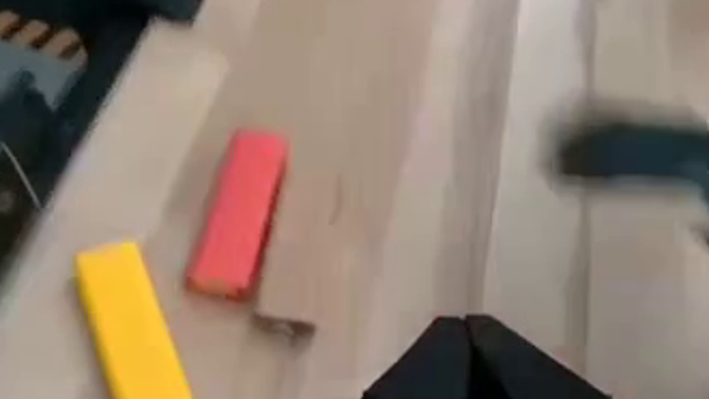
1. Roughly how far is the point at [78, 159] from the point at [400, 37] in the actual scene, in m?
About 0.172 metres apart.
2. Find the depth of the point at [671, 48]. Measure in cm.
39.8 centimetres.
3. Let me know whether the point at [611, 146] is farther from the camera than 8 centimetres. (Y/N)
Y
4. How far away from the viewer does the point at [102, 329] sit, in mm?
Around 248 millimetres.
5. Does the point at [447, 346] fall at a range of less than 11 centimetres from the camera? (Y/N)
Y
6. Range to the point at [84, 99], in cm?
32.2 centimetres from the camera.
